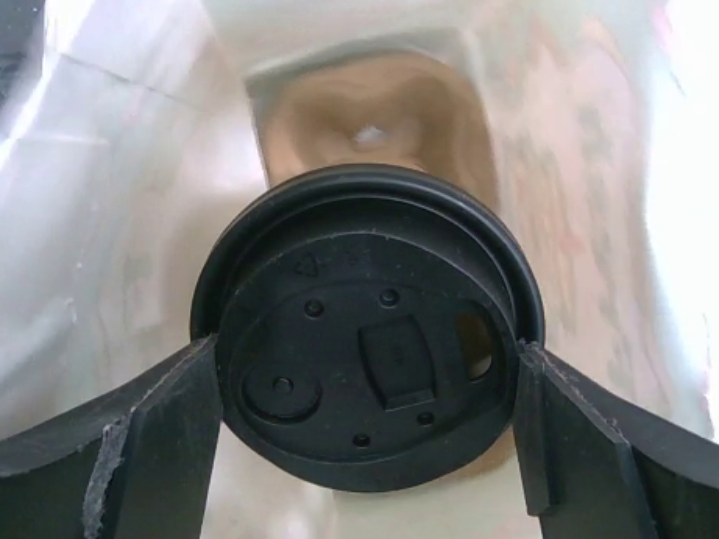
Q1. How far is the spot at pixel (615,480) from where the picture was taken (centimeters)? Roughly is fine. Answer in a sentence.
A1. The camera is 9 cm from the spot at pixel (615,480).

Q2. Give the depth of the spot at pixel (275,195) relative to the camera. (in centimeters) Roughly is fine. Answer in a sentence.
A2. I'd estimate 14 cm.

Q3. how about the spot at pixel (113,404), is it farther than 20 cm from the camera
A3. no

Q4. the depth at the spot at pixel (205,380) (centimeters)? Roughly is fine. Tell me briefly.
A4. Approximately 13 cm.

